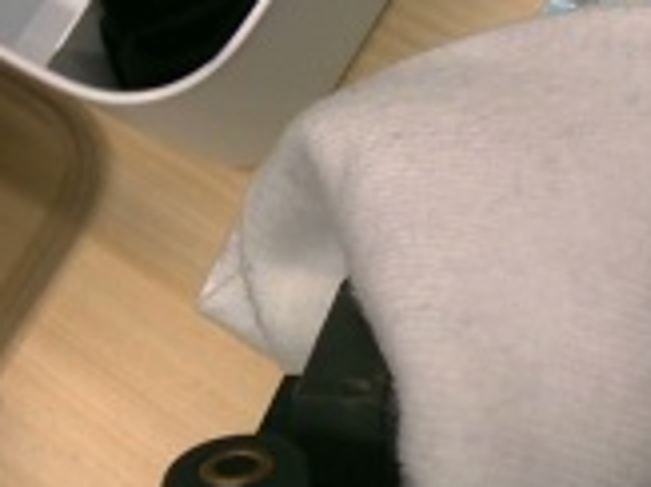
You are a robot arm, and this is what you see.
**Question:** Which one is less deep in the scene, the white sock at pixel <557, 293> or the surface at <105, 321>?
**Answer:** The white sock at pixel <557, 293>

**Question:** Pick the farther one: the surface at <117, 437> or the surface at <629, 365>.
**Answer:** The surface at <117, 437>

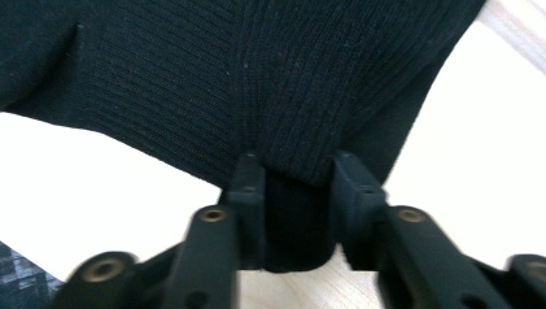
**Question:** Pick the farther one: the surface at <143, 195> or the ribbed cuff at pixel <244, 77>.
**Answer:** The surface at <143, 195>

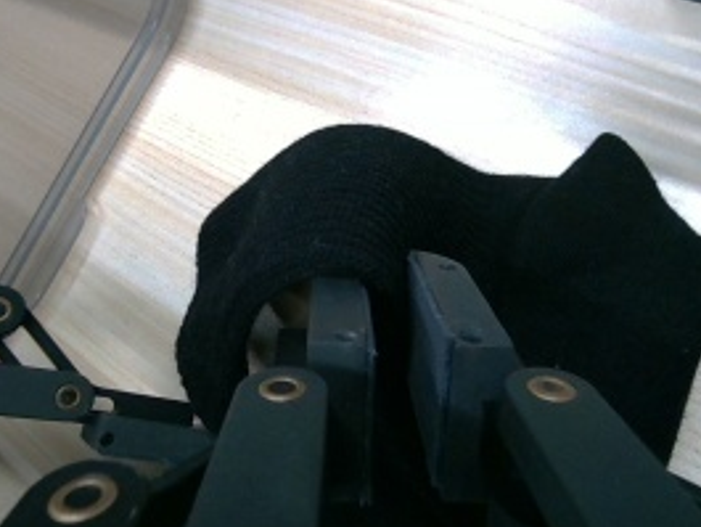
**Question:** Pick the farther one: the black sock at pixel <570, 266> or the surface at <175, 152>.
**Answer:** The surface at <175, 152>

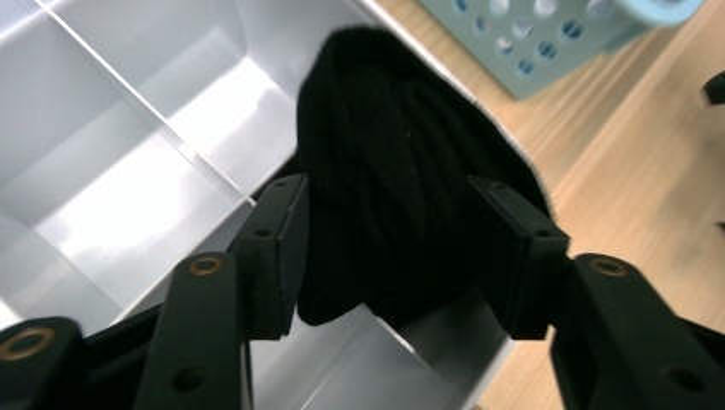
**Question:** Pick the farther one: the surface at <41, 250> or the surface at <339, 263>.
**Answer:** The surface at <41, 250>

